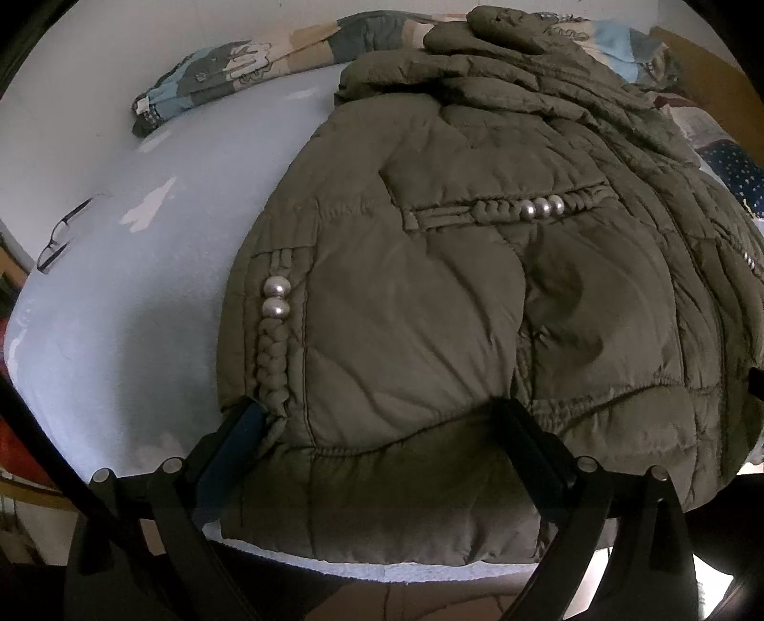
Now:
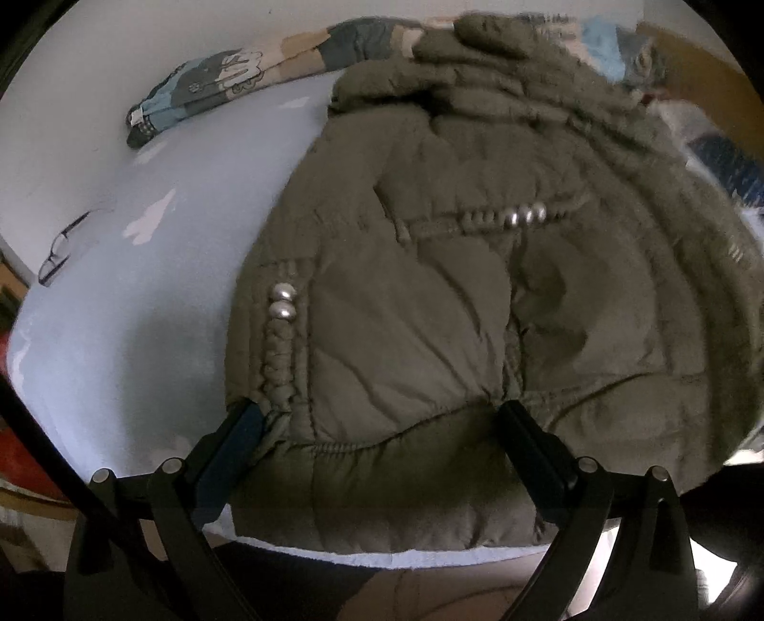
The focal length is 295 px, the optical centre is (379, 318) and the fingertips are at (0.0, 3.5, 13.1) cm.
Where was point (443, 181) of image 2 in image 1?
[455, 169]
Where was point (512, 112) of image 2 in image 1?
[526, 105]
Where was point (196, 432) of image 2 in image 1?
[187, 430]
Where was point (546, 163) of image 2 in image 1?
[563, 156]
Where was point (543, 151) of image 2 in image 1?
[559, 145]
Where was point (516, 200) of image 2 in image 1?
[532, 193]
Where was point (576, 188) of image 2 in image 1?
[594, 183]
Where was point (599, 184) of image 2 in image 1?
[617, 181]
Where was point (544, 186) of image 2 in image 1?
[562, 178]
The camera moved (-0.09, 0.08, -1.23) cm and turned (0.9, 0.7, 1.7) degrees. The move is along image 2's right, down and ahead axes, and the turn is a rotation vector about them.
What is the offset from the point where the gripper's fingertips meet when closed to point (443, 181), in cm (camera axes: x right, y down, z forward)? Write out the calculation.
In image 1: (455, 169)
Lens distortion: too large to triangulate
Estimated depth ≈ 15.4 cm
Right of the camera ≈ 3.7 cm
Down from the camera ≈ -7.9 cm
Offset = (right, down, depth) - fingertips = (3.7, -7.9, 15.4) - (0.0, 3.5, 13.1) = (3.7, -11.4, 2.3) cm
Is that point where the fingertips would close? no
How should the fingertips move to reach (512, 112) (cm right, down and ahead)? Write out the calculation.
In image 1: (526, 105)
Lens distortion: too large to triangulate
Estimated depth ≈ 19.2 cm
Right of the camera ≈ 11.7 cm
Down from the camera ≈ -18.1 cm
Offset = (right, down, depth) - fingertips = (11.7, -18.1, 19.2) - (0.0, 3.5, 13.1) = (11.7, -21.6, 6.1) cm
Is that point where the fingertips would close? no
